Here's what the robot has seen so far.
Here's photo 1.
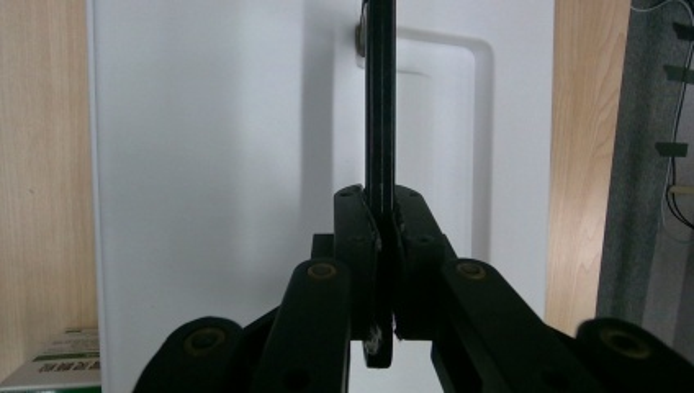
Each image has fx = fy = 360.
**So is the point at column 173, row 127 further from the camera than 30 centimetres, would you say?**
Nope.

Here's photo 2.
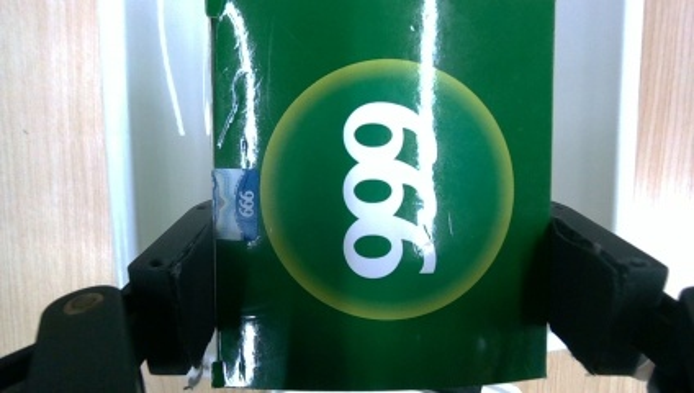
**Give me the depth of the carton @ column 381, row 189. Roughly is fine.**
7 centimetres.

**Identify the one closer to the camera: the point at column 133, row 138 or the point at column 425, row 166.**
The point at column 425, row 166.

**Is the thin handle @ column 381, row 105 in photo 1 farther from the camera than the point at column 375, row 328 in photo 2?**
Yep.

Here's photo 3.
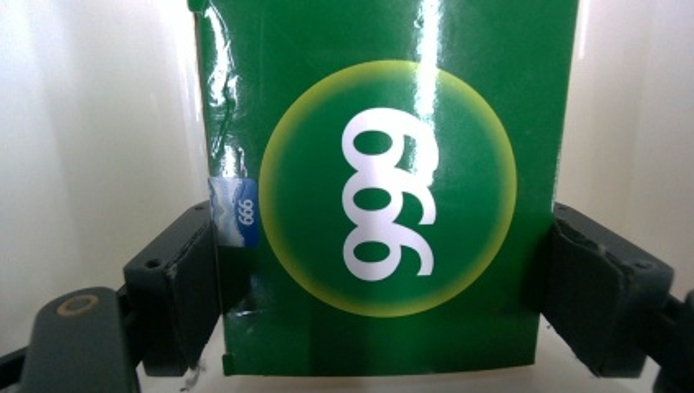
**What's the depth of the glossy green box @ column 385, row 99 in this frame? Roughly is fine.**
6 centimetres.

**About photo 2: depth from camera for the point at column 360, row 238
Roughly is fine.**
7 centimetres.

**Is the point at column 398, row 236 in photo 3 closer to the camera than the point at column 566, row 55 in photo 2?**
Yep.

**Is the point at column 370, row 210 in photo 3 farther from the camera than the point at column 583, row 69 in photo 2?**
Nope.

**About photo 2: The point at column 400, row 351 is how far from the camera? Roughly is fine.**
7 centimetres.

